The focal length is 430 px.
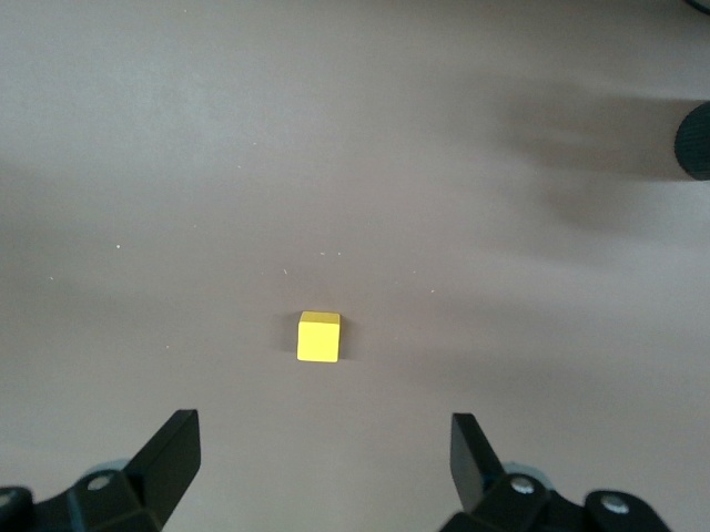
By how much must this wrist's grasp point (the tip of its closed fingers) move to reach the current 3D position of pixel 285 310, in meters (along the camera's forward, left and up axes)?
(0.411, 0.086, 0.002)

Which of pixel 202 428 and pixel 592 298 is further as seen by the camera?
pixel 202 428

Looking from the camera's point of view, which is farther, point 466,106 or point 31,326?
point 31,326

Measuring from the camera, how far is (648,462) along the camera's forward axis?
1.981ft

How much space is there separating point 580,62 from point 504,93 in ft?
0.32

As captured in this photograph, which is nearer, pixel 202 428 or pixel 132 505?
pixel 132 505

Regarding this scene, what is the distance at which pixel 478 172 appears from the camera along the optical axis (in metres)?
0.54

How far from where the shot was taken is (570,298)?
0.57 m

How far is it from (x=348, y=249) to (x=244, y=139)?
191mm

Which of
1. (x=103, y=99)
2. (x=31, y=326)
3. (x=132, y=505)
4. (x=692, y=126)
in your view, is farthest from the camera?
(x=31, y=326)

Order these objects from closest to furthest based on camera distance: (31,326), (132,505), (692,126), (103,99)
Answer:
(132,505) < (692,126) < (103,99) < (31,326)

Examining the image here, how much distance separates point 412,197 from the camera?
0.55 metres

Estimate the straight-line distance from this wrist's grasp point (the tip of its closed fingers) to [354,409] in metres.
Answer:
0.46

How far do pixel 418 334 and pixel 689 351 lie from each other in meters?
0.37

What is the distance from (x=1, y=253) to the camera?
566 mm

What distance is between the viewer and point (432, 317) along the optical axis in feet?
1.88

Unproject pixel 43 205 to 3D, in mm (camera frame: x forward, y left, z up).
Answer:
(555, 410, 81)

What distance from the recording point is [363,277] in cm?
56.6

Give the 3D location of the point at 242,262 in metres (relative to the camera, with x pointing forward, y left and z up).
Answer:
(0.564, 0.152, 0.007)

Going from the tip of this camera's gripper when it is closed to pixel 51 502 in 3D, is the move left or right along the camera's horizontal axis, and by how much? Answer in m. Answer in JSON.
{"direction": "left", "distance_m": 0.064}

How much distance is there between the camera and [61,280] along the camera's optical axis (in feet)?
1.88

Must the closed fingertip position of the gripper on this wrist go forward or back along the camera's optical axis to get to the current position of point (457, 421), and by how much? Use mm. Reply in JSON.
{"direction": "back", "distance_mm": 21}

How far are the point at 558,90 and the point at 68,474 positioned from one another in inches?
33.61

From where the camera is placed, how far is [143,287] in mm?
572

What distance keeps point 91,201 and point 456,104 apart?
0.48m

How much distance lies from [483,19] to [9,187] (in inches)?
24.94

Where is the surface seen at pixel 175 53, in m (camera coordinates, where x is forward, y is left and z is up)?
(0.521, 0.223, 0.262)
